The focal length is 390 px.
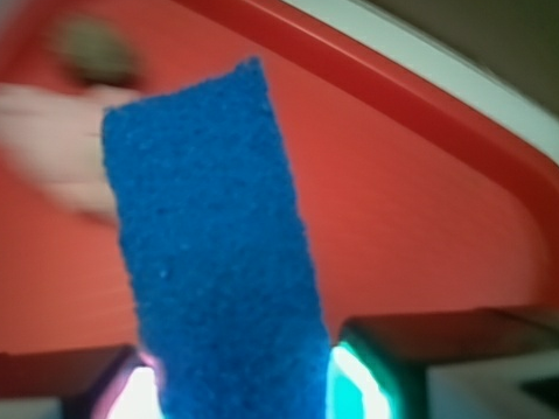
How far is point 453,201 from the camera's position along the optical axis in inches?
7.93

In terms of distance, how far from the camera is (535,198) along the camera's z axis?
0.20 m

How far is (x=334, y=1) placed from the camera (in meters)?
0.22

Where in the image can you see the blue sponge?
(211, 269)

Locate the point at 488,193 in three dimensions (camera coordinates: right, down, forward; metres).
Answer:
(0.108, -0.009, 0.204)

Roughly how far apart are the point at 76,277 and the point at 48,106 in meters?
0.08

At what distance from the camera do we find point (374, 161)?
0.20m

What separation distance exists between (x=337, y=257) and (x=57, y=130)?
14.6 centimetres

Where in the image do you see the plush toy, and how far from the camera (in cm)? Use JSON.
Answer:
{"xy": [42, 146], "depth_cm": 17.0}

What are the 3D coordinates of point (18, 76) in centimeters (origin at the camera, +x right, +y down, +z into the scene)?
(-13.3, -6.9, 18.5)

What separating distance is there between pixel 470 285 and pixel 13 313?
0.22 meters

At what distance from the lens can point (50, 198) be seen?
175mm

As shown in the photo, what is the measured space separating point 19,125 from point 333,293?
169 millimetres

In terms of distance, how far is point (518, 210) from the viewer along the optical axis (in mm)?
205

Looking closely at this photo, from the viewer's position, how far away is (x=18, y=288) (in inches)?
6.48

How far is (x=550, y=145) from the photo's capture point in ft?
0.72
